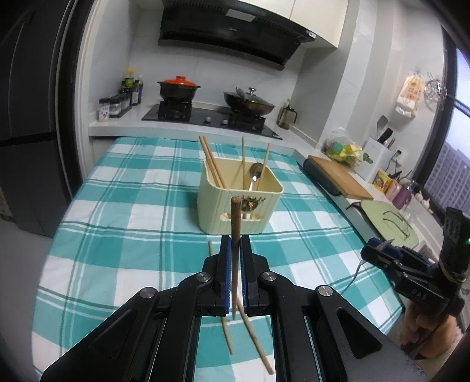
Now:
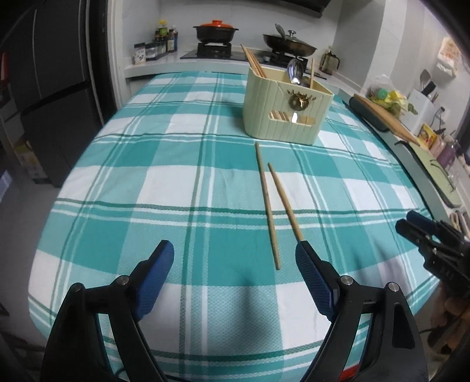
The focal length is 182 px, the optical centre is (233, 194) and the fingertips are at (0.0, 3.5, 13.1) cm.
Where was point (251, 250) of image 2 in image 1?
[210, 342]
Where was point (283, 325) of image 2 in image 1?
out of view
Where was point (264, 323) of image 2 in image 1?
out of view
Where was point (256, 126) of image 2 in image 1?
[209, 225]
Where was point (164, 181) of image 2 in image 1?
[133, 285]
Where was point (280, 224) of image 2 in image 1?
[231, 320]
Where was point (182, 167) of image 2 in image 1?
[147, 272]
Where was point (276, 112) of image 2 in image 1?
[227, 214]
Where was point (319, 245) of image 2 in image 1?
[265, 332]
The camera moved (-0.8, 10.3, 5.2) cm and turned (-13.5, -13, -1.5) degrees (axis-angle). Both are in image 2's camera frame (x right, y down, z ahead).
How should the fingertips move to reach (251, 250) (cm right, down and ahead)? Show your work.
Same point in image 1: (210, 342)
Lens distortion: too large to triangulate
Depth by eye ~ 19.8 cm
Right of the camera ~ 2.1 cm
Down from the camera ~ 6.3 cm
From the fingertips = (right, down, depth) - fingertips = (2.1, 6.3, 19.8) - (0.0, 3.5, 13.1) = (2.1, 2.8, 6.7) cm
Between the fingers? no
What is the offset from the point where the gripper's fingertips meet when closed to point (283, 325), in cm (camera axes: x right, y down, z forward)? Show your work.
Same point in image 1: out of view, so can't triangulate
Depth by eye ~ 14.3 cm
Right of the camera ~ 5.0 cm
Down from the camera ~ 13.2 cm
From the fingertips = (right, down, depth) - fingertips = (5.0, 13.2, 14.3) - (0.0, 3.5, 13.1) = (5.0, 9.7, 1.2) cm
Between the fingers? no
